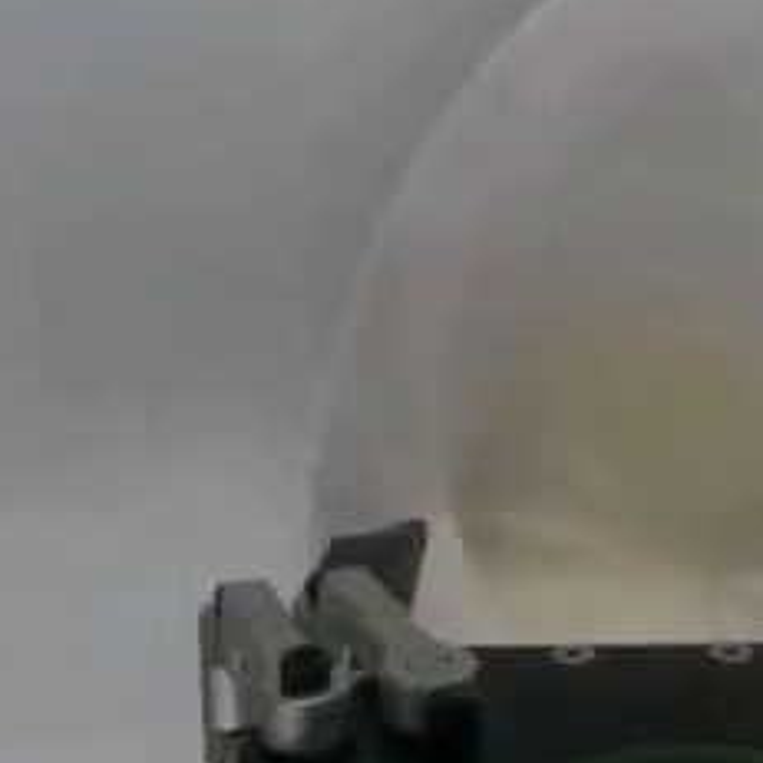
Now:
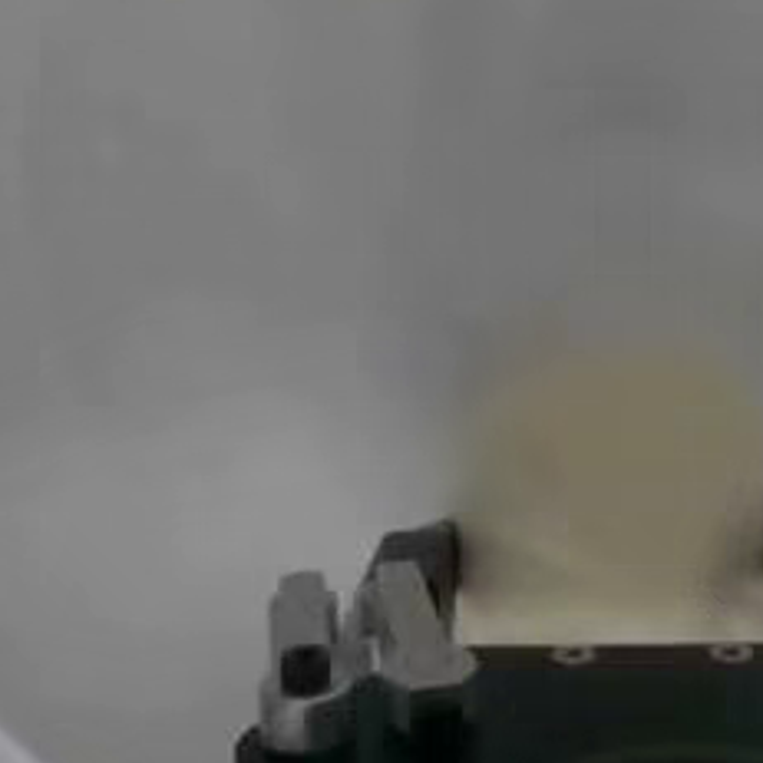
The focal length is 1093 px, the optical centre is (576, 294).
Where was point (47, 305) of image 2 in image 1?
[499, 580]
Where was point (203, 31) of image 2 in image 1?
[661, 365]
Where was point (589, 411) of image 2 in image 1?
out of view
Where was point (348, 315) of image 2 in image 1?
[734, 614]
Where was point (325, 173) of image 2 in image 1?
[737, 492]
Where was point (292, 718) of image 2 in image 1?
on the gripper
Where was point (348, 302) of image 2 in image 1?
[736, 603]
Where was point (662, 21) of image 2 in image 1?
out of view
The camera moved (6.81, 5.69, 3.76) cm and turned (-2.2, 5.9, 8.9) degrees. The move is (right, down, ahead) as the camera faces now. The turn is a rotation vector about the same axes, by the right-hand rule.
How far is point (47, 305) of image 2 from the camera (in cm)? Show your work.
Match in image 1: (499, 580)
Lens distortion: small
With the camera's turn undone = (499, 580) rotated by (2.2, -5.9, -8.9) degrees = (429, 556)
Parallax in x = 429 - 47 = 382 px
Pixels from centre = 429 - 576 = -147 px
Depth = (focal length · move right - pixels from centre · move ahead) / parallax = (1093 · 6.81 - (-147) · 3.76) / 382 = (7443.33 - (-552.72)) / 382 = 7996.05 / 382 = 20.9 cm
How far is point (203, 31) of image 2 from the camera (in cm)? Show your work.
Match in image 1: (661, 365)
Lens distortion: small
With the camera's turn undone = (661, 365) rotated by (2.2, -5.9, -8.9) degrees = (555, 318)
Parallax in x = 555 - 203 = 352 px
Pixels from centre = 555 - 576 = -21 px
Depth = (focal length · move right - pixels from centre · move ahead) / parallax = (1093 · 6.81 - (-21) · 3.76) / 352 = (7443.33 - (-78.96)) / 352 = 7522.29 / 352 = 21.4 cm
